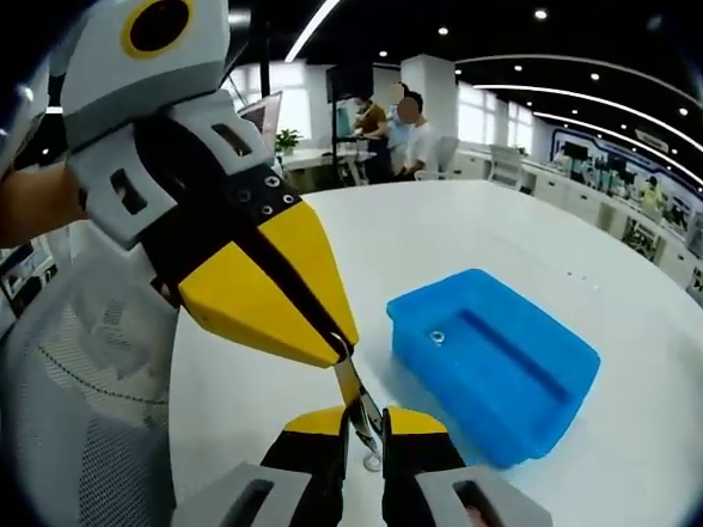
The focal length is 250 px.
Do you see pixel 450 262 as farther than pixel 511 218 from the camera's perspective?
No

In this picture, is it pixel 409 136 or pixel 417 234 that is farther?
pixel 409 136

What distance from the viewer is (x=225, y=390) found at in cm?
18.9

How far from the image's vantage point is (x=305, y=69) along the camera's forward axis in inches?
125.25

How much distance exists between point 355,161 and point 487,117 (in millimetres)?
3866

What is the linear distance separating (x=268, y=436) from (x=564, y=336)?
0.869 ft

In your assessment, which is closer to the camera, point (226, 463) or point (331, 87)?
point (226, 463)

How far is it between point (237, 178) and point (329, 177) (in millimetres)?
2340

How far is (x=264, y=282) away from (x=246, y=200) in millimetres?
28

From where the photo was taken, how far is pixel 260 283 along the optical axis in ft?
0.213

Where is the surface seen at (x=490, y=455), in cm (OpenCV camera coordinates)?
(10.1, 13.9, 12.3)

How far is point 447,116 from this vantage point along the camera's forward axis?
3339 millimetres

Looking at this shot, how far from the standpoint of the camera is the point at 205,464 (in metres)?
0.123

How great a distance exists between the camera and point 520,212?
627 millimetres

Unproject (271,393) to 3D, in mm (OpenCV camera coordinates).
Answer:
(-70, 111, 190)

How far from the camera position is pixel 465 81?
11.693 feet

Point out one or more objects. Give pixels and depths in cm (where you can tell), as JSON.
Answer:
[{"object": "washer", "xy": [370, 463], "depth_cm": 13.6}, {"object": "tabletop", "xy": [252, 392], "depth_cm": 19.0}, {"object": "tweezers", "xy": [358, 400]}, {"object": "blue container", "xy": [503, 380], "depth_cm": 18.1}]

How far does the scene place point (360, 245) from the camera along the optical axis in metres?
0.435
